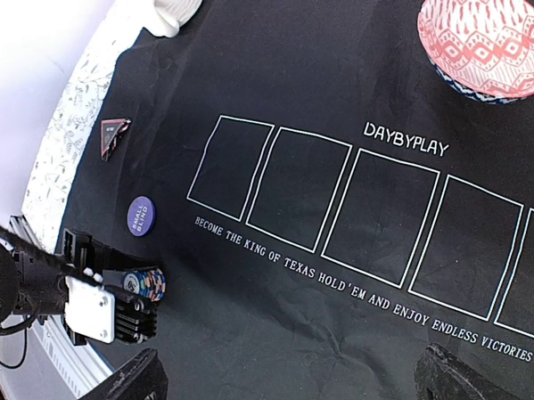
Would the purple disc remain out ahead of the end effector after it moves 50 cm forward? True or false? False.
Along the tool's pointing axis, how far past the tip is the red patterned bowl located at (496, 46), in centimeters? 18.1 cm.
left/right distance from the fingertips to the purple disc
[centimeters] 17.1 cm left.
